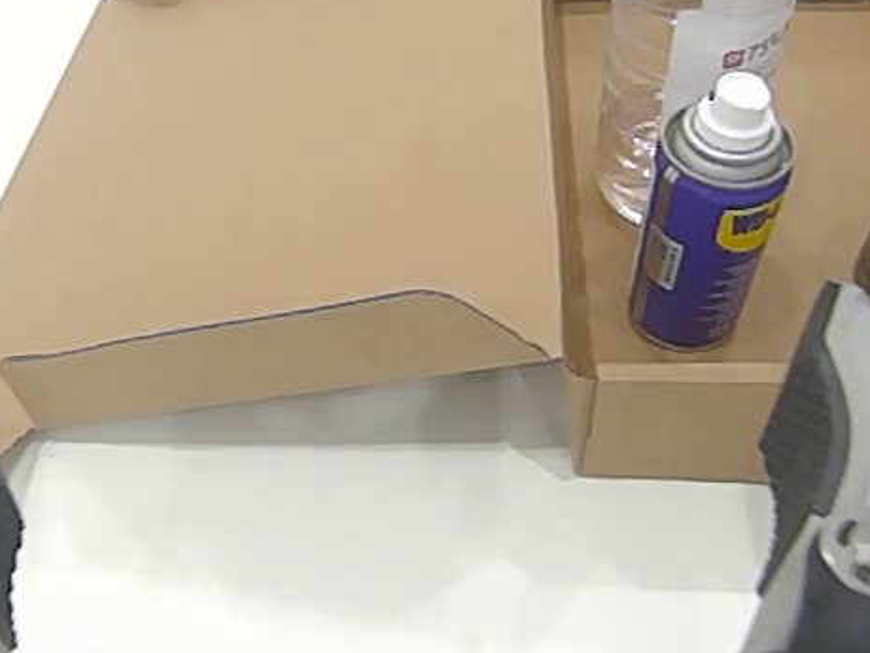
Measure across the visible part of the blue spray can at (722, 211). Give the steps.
Physical size ≈ 4.1 cm
Edge pixels: (649, 197), (773, 222)
Size in the image = sqrt((773 - 649)^2 + (222 - 197)^2) = 126 px
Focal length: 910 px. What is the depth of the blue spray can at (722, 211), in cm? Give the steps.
Distance from the camera = focal length * physical size / size in the image = 910 * 4.1 / 126 = 29.6 cm
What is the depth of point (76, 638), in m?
0.31
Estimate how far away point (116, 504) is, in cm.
34.0
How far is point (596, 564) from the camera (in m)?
0.31
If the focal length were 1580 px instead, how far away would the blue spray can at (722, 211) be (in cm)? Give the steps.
Distance from the camera = focal length * physical size / size in the image = 1580 * 4.1 / 126 = 51.4 cm
